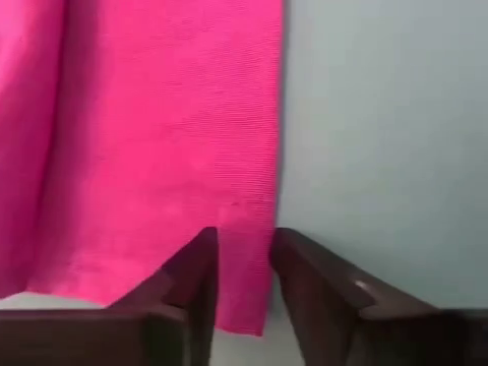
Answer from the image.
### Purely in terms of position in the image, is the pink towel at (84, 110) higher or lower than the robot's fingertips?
higher

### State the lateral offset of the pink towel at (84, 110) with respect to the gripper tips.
6.4 cm left

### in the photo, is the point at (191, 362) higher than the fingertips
no

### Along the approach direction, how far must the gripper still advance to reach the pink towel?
3.9 cm

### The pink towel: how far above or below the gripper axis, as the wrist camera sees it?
3.9 cm up

